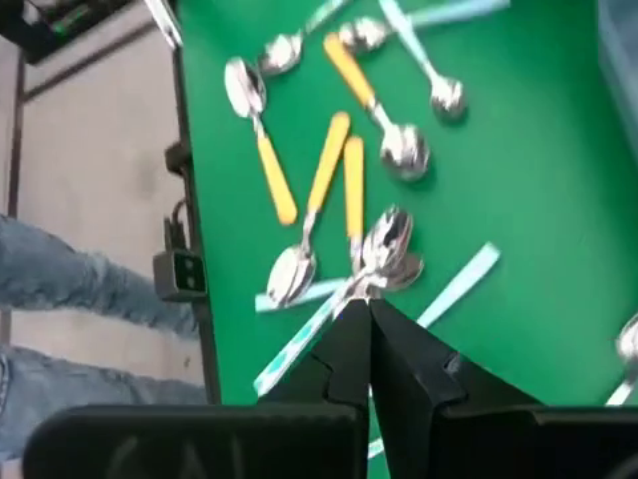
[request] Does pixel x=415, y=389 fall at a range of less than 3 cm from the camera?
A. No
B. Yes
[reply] A. No
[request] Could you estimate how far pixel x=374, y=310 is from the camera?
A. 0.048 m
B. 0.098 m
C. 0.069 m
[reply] B. 0.098 m
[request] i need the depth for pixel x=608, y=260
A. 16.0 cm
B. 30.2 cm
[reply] B. 30.2 cm
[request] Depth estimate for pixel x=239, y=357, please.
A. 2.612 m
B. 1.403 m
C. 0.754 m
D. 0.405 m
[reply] D. 0.405 m
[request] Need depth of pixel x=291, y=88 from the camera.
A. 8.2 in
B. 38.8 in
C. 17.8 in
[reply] C. 17.8 in
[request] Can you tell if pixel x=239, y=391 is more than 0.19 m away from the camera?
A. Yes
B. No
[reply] A. Yes
